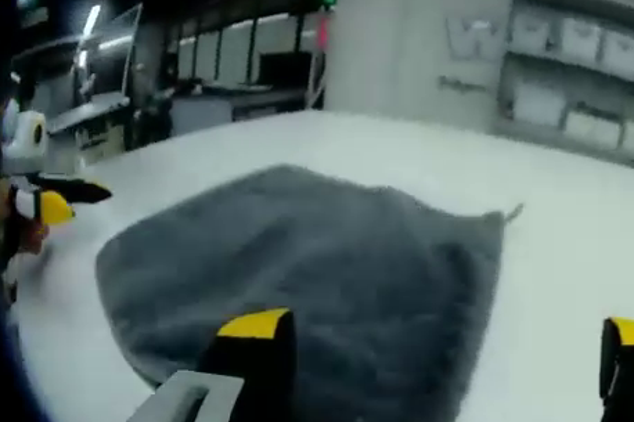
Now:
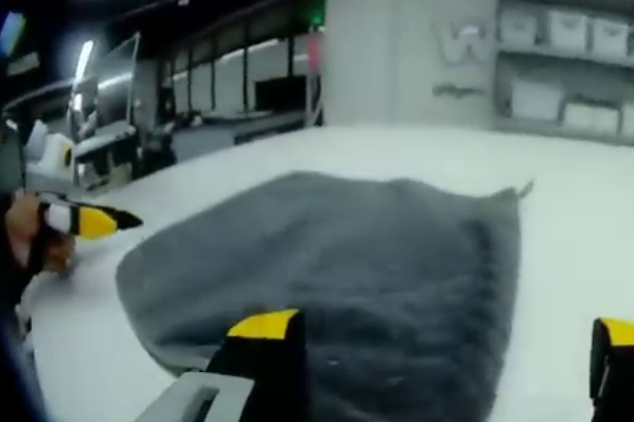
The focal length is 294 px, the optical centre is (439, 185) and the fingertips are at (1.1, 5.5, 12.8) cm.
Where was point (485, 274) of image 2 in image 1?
[454, 310]
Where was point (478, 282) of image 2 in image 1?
[445, 320]
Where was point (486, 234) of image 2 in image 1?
[464, 262]
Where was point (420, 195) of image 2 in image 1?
[401, 209]
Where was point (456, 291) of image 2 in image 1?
[421, 327]
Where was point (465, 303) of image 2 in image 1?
[429, 343]
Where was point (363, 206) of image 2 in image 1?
[343, 216]
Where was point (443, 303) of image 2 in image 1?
[407, 341]
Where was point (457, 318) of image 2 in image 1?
[418, 359]
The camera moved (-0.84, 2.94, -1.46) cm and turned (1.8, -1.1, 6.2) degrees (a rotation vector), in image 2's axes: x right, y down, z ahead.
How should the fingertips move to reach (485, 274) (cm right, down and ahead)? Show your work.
Same point in image 1: (454, 310)
Lens distortion: too large to triangulate
Depth ~ 20.3 cm
Right of the camera ~ 3.3 cm
Down from the camera ~ 6.4 cm
Offset = (right, down, depth) - fingertips = (3.3, 6.4, 20.3) - (1.1, 5.5, 12.8) = (2.2, 0.9, 7.5) cm
If I closed now, would that point be between the fingertips? no
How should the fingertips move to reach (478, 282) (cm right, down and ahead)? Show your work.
Same point in image 1: (445, 320)
Lens distortion: too large to triangulate
Depth ~ 19.3 cm
Right of the camera ~ 2.7 cm
Down from the camera ~ 6.7 cm
Offset = (right, down, depth) - fingertips = (2.7, 6.7, 19.3) - (1.1, 5.5, 12.8) = (1.6, 1.2, 6.5) cm
If I closed now, would that point be between the fingertips? no
